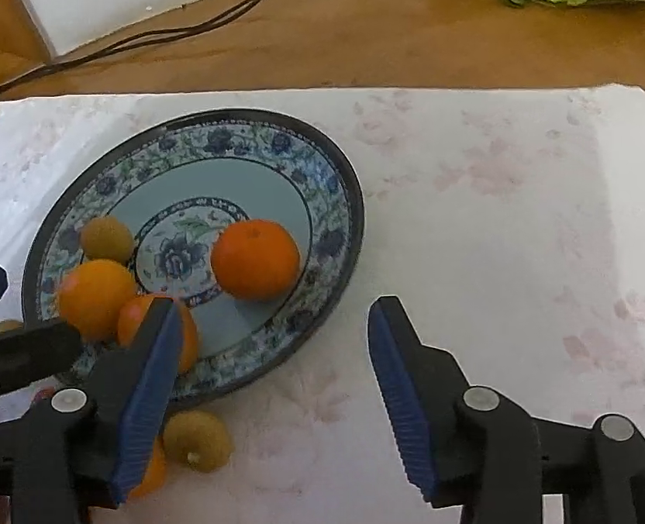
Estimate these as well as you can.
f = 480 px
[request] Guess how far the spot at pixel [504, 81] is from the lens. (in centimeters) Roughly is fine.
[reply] 28 centimeters
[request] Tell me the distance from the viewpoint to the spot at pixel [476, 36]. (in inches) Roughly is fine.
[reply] 12 inches
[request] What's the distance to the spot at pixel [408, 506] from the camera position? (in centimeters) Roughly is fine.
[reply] 15 centimeters
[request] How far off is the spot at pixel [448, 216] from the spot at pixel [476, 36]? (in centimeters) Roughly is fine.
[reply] 18 centimeters
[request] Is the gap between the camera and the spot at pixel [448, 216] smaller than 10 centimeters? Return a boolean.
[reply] False
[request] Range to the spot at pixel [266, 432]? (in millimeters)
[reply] 174 millimeters
